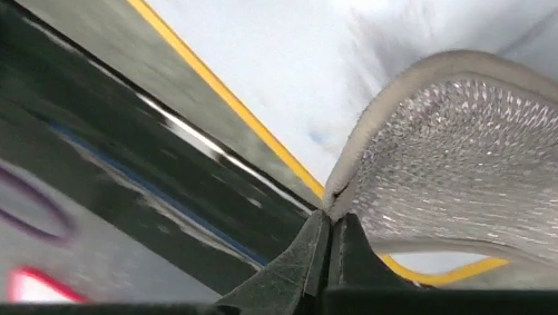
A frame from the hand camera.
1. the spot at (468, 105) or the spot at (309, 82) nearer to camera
Of the spot at (468, 105) and the spot at (309, 82), the shallower in depth is the spot at (468, 105).
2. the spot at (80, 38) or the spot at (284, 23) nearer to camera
Of the spot at (80, 38) and the spot at (284, 23), the shallower in depth is the spot at (284, 23).
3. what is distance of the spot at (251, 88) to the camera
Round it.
The distance from the camera to the spot at (251, 88) is 22 cm.
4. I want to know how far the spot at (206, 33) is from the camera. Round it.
The spot at (206, 33) is at a depth of 22 cm.
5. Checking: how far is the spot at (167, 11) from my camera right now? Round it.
The estimated depth of the spot at (167, 11) from the camera is 22 cm.
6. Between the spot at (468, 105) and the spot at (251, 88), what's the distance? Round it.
The distance from the spot at (468, 105) to the spot at (251, 88) is 10 cm.
